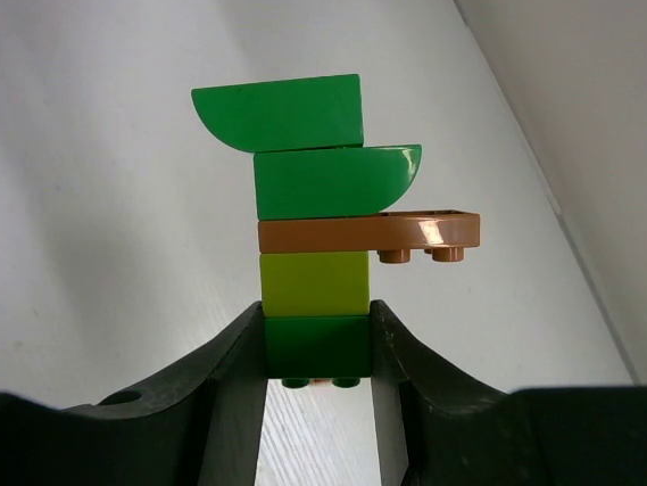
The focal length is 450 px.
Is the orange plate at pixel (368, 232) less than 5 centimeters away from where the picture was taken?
no
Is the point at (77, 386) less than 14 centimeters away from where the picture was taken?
no
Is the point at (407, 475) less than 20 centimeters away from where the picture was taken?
yes
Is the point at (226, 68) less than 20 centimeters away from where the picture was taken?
no
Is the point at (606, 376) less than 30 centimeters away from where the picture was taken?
no
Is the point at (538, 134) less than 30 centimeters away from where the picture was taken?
no
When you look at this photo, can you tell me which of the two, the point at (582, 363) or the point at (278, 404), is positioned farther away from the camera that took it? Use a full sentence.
When the point at (582, 363) and the point at (278, 404) are compared by camera distance, the farther is the point at (582, 363).
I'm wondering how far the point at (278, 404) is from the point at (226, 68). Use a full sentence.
Measured in 3D, the distance from the point at (226, 68) to the point at (278, 404) is 24.9 centimeters.
